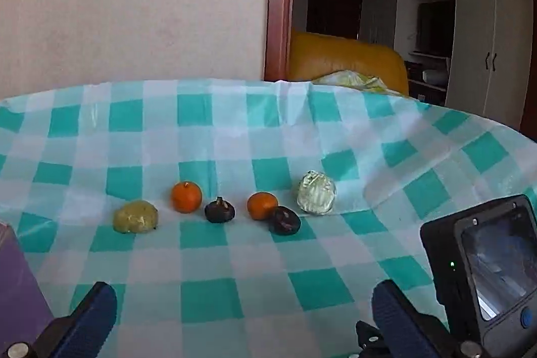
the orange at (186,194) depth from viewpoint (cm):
41.7
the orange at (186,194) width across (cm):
4.3
